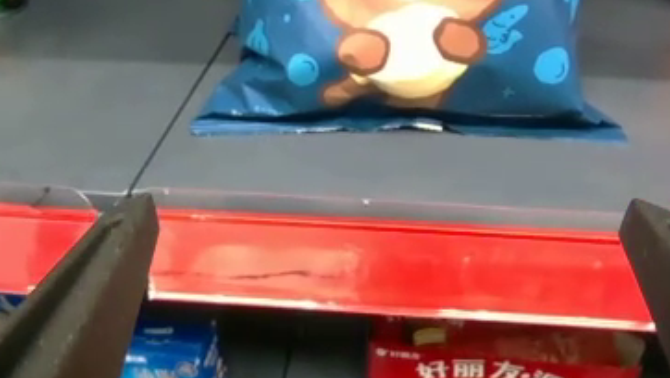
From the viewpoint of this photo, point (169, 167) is 0.29 meters away.
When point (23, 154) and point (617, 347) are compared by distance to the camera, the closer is point (23, 154).
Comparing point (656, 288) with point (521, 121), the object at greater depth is point (521, 121).
